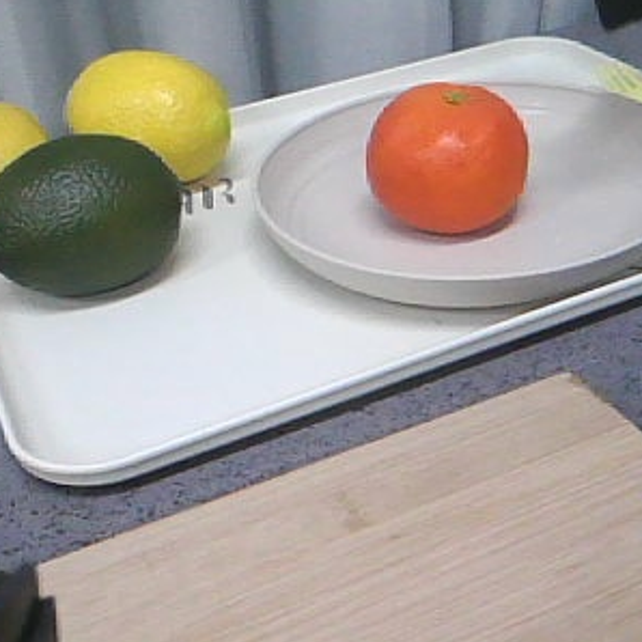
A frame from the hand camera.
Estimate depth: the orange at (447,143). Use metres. That's 0.435 metres.
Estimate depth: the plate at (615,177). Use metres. That's 0.509 metres.
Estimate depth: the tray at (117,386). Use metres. That's 0.404 metres.
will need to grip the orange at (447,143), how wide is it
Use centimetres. The orange at (447,143): about 6.9 centimetres.
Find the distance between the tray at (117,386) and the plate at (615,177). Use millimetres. Roughly 261 millimetres.
